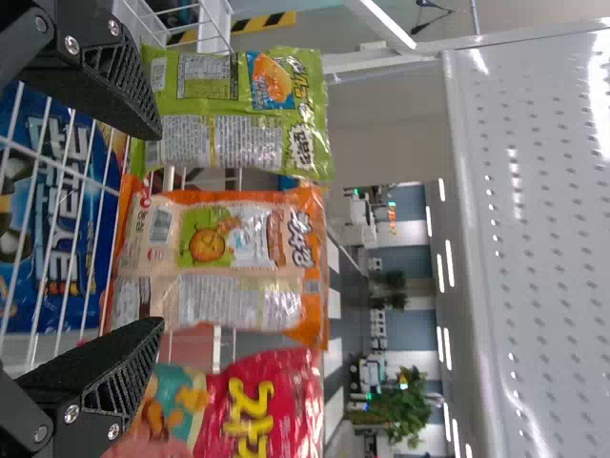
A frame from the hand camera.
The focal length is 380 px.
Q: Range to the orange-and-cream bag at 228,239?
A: 36.1 cm.
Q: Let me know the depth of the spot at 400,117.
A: 161.2 cm.
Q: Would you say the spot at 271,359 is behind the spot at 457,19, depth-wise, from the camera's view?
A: No.
